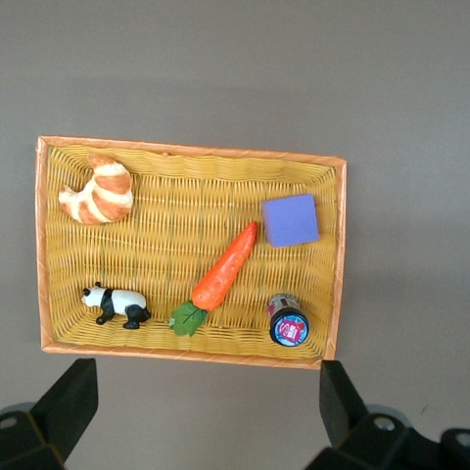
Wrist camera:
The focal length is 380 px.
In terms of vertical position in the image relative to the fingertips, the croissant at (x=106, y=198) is further up.
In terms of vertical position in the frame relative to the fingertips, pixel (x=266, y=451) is further down.
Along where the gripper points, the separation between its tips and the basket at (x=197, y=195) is 0.388 metres.
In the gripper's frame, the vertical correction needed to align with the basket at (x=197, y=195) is 0.091 metres up.
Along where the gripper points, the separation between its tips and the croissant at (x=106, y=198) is 0.337 metres.
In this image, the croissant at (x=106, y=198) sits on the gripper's left.
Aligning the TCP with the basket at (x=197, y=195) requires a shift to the left.
